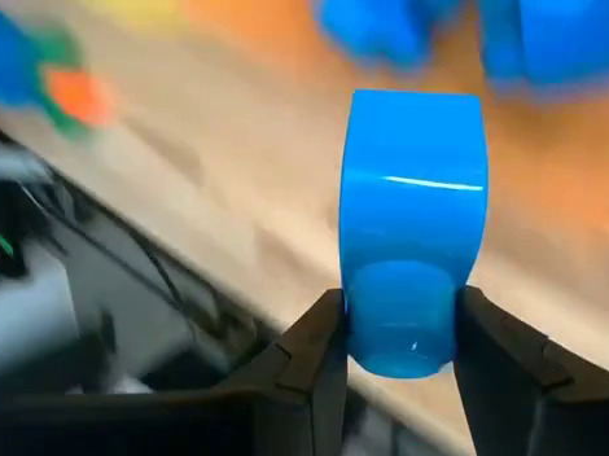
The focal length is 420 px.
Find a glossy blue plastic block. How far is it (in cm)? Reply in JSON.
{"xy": [413, 174], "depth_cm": 8.6}
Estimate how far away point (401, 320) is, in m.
0.095
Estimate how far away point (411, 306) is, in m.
0.094
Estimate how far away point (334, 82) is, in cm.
26.3
